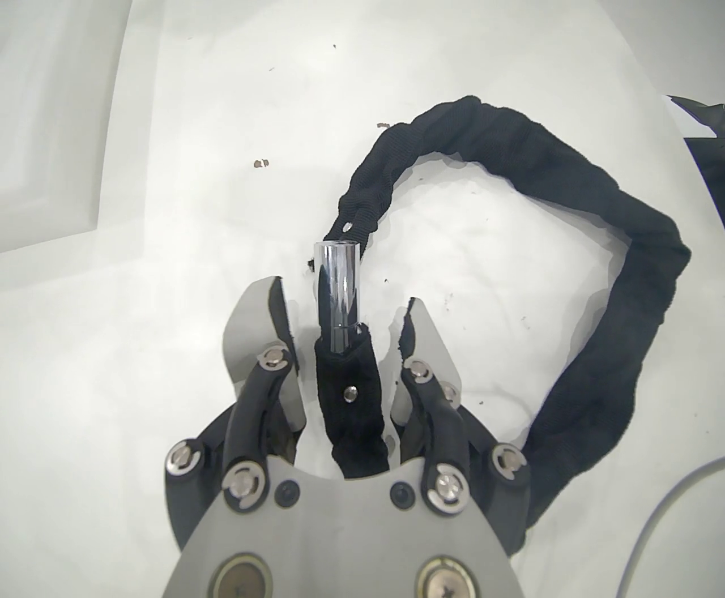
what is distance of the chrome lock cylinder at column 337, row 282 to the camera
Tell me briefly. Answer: About 110 mm.
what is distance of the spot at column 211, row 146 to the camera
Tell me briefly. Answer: About 169 mm.
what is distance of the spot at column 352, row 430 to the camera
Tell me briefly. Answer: About 117 mm.
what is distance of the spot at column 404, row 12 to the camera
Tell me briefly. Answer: About 187 mm.
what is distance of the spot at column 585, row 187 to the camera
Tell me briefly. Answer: About 139 mm.
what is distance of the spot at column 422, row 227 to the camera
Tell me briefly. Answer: About 155 mm.
